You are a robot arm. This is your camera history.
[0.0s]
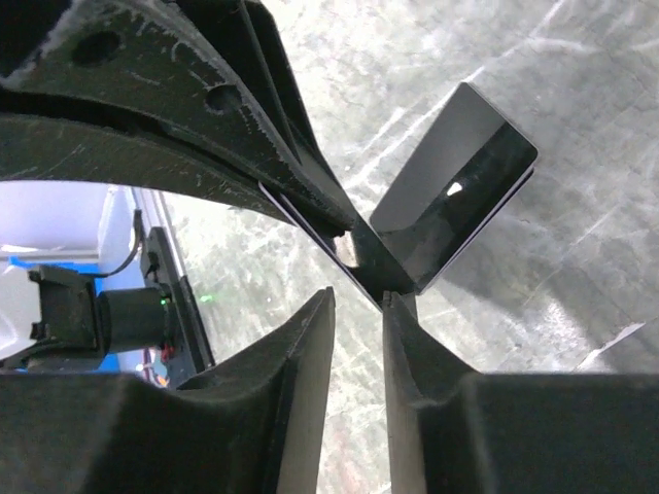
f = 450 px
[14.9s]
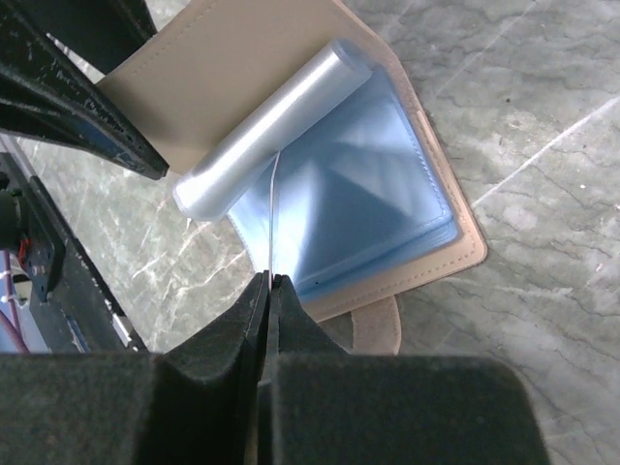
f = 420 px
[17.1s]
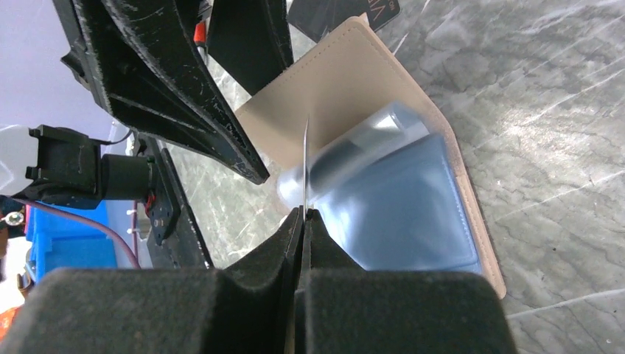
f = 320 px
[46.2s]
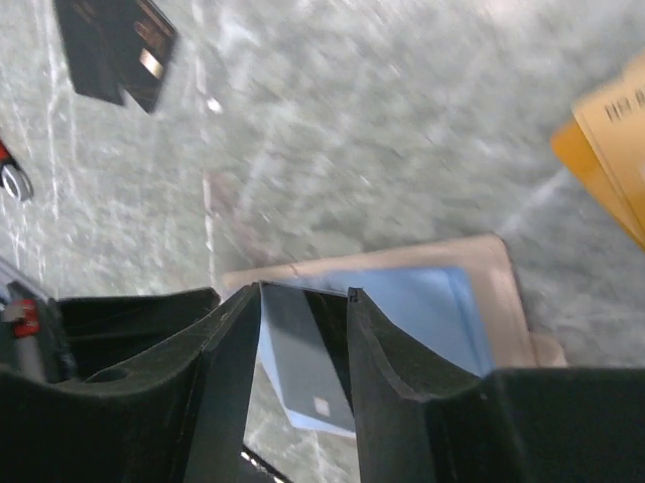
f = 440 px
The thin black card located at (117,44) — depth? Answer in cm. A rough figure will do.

23

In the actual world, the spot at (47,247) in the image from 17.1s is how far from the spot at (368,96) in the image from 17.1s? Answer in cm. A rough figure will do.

64

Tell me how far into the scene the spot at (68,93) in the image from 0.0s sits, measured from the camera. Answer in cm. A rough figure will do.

8

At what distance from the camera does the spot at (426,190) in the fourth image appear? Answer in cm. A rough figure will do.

17

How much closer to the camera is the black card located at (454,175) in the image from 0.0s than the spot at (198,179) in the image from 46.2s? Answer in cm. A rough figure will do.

4

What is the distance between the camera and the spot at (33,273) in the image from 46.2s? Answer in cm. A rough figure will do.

47

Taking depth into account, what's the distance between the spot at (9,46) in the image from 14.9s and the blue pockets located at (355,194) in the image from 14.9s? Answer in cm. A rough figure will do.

12

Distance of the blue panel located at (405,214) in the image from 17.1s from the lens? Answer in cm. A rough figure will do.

17

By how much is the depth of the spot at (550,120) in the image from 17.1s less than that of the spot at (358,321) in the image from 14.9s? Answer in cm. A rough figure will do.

4

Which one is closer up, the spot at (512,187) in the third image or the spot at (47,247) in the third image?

spot at (512,187) in the third image

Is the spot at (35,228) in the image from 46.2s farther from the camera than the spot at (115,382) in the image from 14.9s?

Yes.

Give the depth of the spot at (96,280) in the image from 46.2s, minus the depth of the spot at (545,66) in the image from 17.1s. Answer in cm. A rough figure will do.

24

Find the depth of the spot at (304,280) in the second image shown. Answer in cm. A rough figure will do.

19

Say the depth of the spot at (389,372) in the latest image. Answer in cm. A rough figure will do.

8

